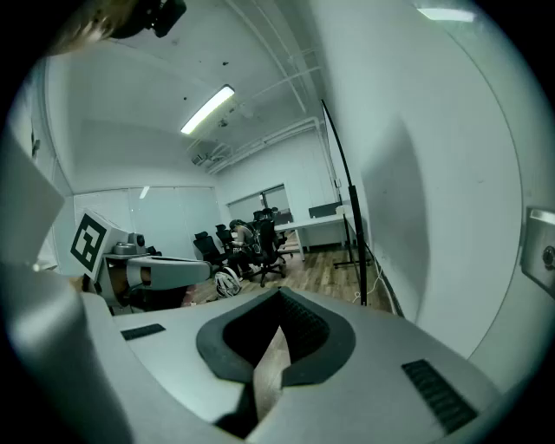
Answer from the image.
Q: distance camera the surface at (310, 175)
a: 4.73 m b: 1.84 m c: 2.95 m d: 7.57 m
A: c
Q: Which is nearest the camera out of the surface at (257, 167) and the surface at (331, 229)?
a: the surface at (257, 167) b: the surface at (331, 229)
A: b
Q: How long would a straight line from the surface at (310, 175) to the surface at (218, 156) be?
a: 2.66 m b: 1.02 m c: 1.64 m
A: a
Q: The surface at (199, 237) or the surface at (290, 276): which one is farther away from the camera?
a: the surface at (199, 237) b: the surface at (290, 276)
A: a
Q: Which is farther out, the surface at (218, 156) or the surface at (375, 298)?
a: the surface at (218, 156) b: the surface at (375, 298)
A: a
